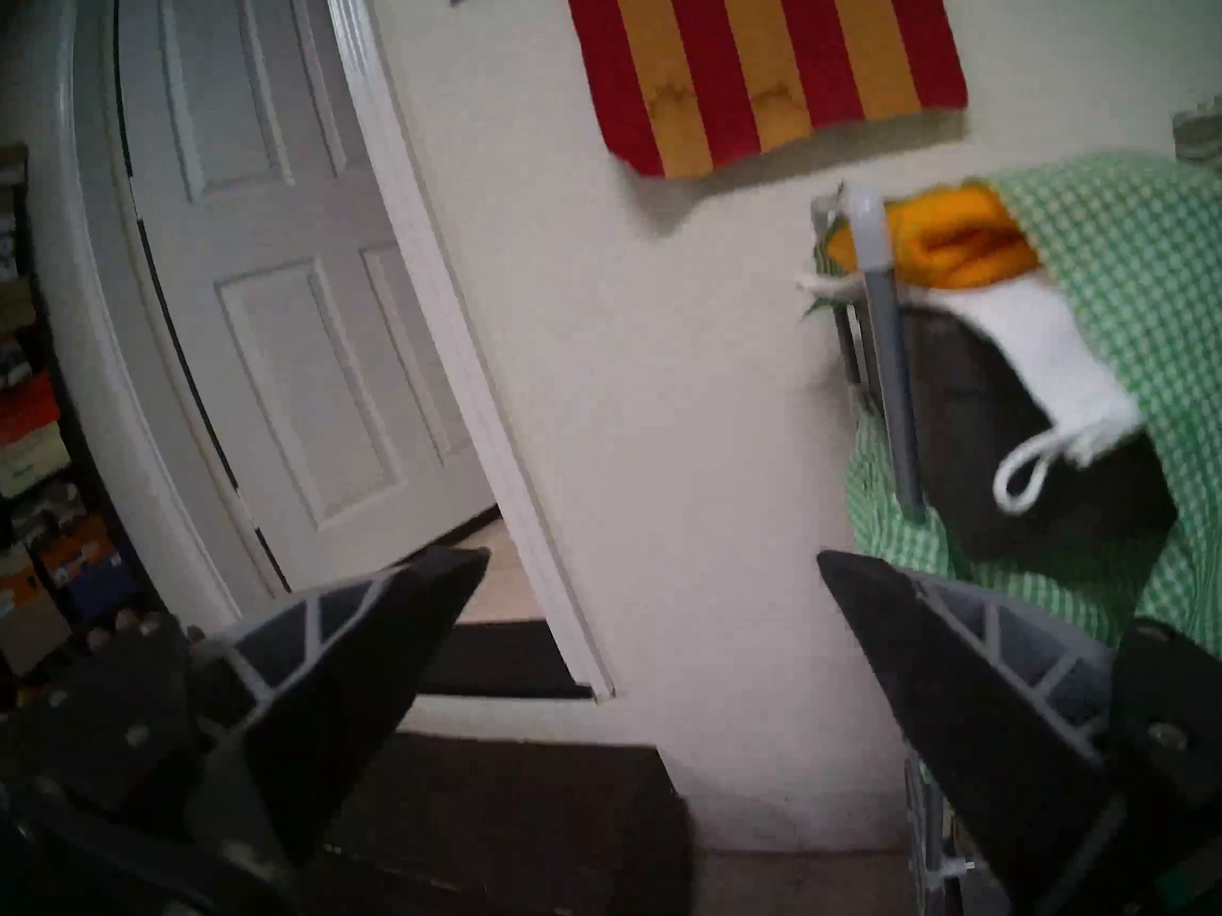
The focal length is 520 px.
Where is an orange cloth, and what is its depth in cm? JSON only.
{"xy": [958, 240], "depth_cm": 18.8}
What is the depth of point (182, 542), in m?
0.957
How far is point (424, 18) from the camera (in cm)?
51.1
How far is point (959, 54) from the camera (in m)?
0.414
